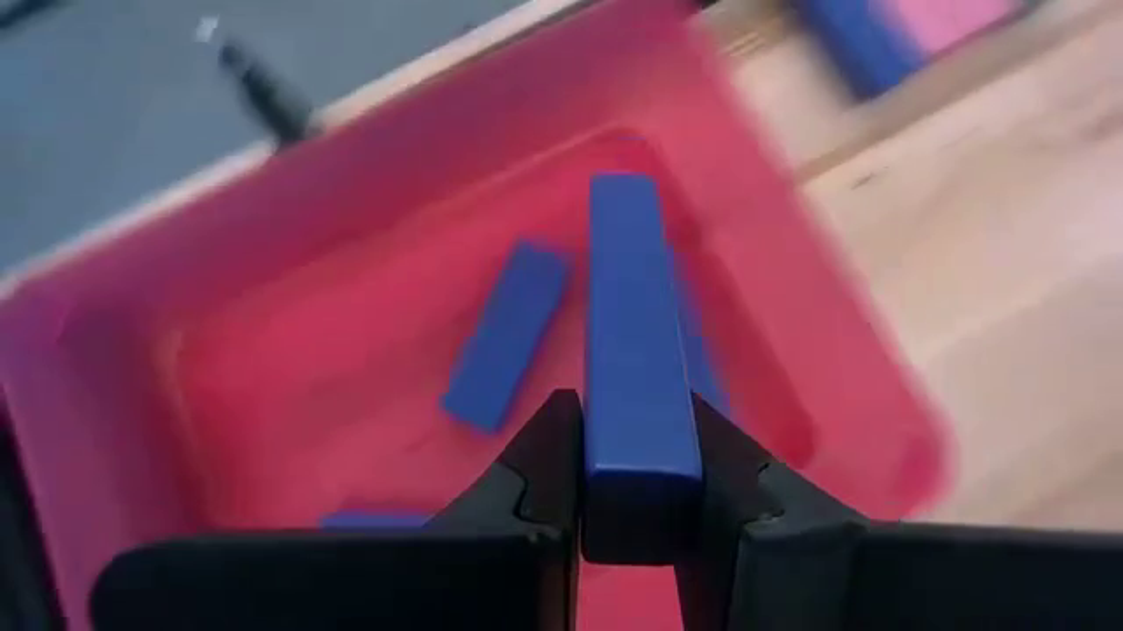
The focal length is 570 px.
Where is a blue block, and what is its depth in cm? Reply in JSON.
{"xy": [529, 291], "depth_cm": 23.1}
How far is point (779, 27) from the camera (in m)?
0.26
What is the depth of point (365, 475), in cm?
23.3
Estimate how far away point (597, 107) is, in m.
0.24
